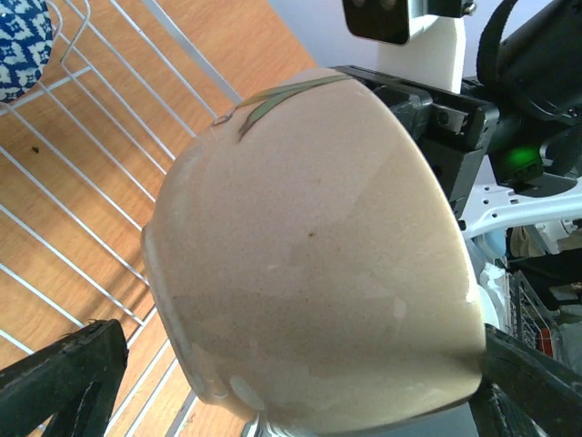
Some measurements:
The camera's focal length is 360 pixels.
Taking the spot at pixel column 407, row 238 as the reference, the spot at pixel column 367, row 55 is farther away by 57.2 centimetres.
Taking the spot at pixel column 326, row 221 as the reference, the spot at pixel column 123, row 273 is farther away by 23.2 centimetres.
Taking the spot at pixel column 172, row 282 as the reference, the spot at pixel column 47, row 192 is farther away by 19.9 centimetres.
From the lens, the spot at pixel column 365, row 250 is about 7.1 centimetres away.
